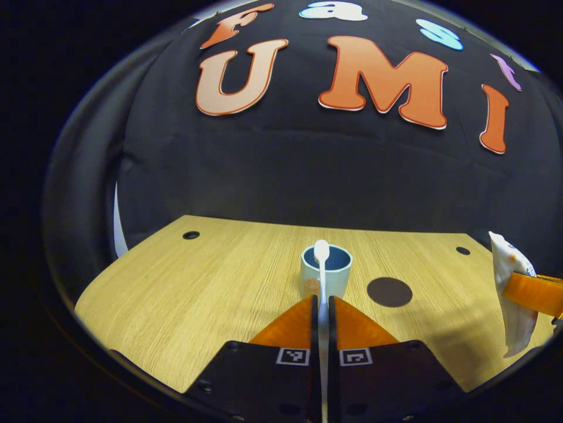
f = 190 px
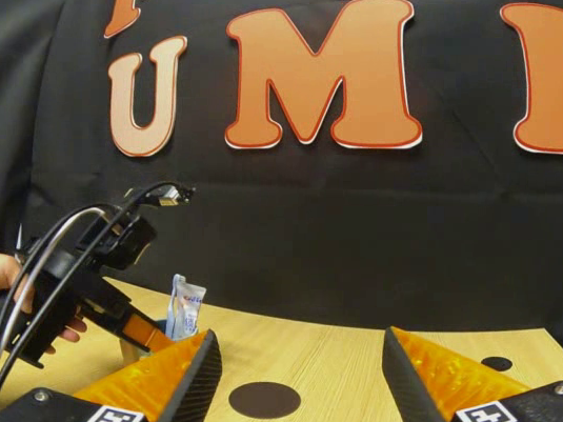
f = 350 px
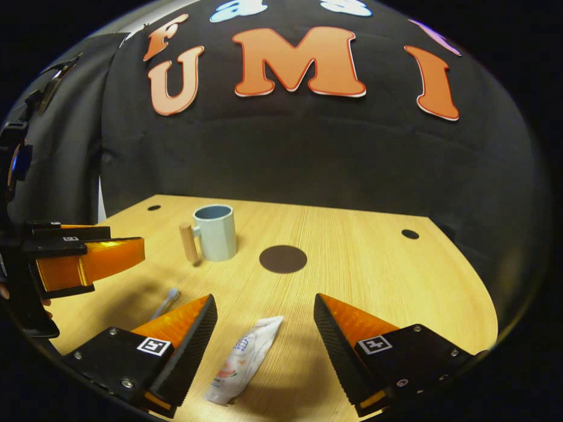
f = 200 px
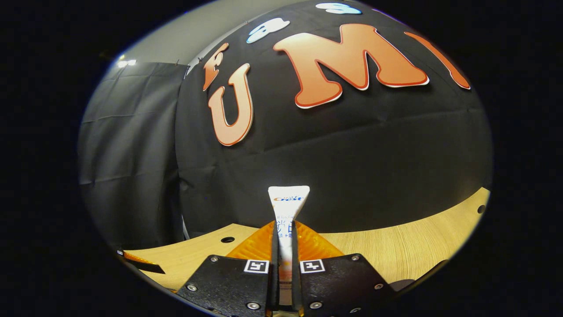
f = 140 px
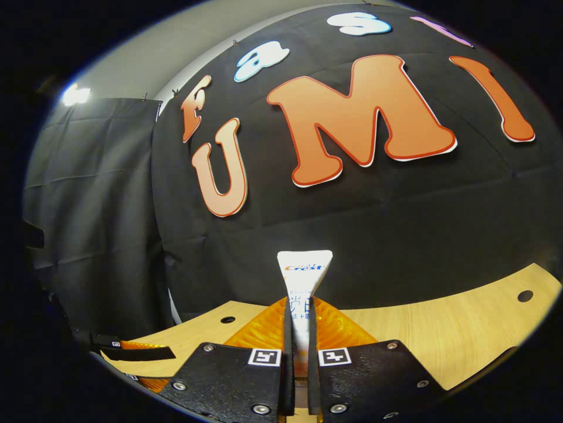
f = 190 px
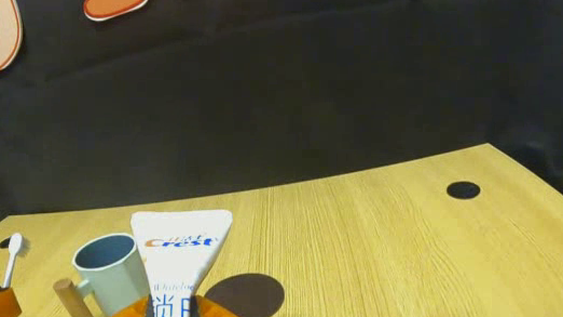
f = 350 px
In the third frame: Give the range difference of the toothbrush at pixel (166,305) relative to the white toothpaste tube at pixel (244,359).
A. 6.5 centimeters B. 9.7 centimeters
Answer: A.
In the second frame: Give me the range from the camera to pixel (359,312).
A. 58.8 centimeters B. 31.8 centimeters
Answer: A.
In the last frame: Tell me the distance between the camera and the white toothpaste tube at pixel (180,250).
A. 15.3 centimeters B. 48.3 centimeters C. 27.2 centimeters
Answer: A.
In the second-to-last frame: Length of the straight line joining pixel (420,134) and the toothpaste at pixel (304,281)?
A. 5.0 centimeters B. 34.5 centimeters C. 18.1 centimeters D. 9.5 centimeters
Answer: B.
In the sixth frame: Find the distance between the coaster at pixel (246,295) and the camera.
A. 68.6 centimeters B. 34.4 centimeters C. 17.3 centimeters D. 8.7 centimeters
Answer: B.
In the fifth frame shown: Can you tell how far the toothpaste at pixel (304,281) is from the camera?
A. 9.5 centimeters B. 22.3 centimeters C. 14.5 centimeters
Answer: C.
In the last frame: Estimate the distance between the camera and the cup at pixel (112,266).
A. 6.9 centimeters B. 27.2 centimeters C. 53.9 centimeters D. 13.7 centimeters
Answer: B.
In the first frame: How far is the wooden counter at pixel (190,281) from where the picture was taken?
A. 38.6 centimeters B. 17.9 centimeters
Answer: A.
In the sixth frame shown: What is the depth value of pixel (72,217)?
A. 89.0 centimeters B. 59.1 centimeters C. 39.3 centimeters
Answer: B.
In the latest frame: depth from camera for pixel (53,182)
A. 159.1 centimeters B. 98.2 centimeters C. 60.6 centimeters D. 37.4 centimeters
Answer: C.
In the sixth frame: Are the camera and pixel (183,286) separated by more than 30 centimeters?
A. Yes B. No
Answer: B.
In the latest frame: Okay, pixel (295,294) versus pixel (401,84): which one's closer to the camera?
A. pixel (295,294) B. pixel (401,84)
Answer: A.
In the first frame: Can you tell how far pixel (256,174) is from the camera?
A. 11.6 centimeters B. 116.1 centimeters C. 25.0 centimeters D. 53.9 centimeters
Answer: D.
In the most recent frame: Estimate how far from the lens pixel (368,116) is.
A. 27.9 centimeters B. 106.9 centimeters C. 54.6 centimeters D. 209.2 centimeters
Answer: C.
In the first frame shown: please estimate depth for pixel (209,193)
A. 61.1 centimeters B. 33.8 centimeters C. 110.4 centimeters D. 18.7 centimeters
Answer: A.
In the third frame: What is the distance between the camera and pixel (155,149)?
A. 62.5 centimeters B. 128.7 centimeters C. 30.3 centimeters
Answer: A.
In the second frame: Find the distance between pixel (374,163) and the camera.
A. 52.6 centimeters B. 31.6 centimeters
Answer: A.
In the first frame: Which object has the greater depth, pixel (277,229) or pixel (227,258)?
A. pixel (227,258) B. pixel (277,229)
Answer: B.
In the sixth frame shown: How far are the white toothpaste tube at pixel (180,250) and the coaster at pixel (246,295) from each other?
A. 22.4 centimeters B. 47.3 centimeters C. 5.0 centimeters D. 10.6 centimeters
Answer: A.
